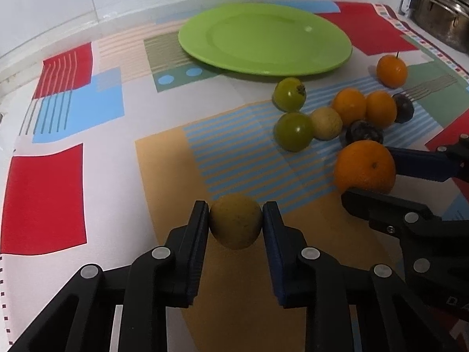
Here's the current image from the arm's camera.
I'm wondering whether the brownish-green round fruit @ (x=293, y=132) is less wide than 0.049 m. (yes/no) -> yes
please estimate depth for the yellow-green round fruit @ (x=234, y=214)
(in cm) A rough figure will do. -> 11 cm
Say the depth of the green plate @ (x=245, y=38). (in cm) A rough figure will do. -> 29 cm
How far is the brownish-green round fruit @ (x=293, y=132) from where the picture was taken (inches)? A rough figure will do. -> 6 in
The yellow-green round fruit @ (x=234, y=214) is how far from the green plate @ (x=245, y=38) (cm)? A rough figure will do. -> 25 cm
